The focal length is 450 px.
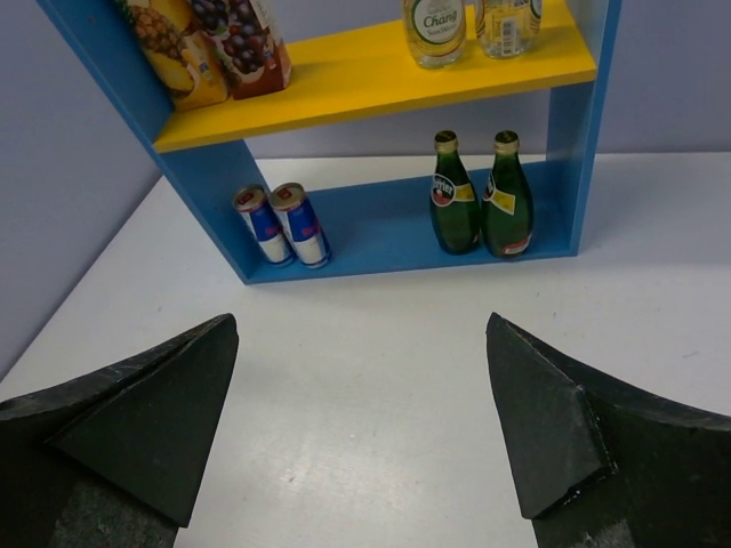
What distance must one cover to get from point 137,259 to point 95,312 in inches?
4.70

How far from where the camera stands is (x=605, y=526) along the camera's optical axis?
2.91 inches

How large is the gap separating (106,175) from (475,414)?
839 mm

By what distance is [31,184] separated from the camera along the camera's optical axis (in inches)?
29.91

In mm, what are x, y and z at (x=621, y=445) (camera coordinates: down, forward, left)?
(26, 66, -37)

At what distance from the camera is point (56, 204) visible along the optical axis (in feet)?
2.635

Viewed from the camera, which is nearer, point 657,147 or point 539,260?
point 539,260

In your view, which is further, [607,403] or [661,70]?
[661,70]

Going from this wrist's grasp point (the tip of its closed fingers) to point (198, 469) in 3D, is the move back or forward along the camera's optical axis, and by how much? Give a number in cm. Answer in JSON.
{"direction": "back", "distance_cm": 2.9}

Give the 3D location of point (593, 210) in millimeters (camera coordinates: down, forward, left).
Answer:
(-91, 667, -326)

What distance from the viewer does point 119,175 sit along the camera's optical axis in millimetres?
926

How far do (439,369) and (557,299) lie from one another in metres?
0.183

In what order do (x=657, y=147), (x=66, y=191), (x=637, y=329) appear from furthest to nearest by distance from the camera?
(x=66, y=191), (x=657, y=147), (x=637, y=329)

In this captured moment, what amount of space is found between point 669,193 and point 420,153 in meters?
0.408

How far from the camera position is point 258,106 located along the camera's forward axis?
20.64 inches

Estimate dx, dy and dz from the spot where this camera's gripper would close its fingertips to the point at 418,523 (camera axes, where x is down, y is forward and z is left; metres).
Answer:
(0.243, 0.313, -0.051)

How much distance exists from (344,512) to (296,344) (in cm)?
23.3

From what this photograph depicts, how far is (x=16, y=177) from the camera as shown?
2.418 feet

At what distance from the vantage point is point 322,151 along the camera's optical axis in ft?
2.937

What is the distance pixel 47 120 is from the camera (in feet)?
2.552

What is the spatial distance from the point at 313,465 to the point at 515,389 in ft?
1.529

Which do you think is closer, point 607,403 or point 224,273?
point 607,403

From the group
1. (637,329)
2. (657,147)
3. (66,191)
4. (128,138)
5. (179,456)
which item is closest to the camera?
(179,456)

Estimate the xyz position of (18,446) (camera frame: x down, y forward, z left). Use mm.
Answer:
(24, 60, 48)

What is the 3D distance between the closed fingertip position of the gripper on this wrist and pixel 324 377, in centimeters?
46.4

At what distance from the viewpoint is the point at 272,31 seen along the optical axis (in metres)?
0.500

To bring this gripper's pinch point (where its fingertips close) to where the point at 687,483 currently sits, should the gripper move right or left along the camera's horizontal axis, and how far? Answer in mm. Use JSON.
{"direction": "right", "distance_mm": 43}
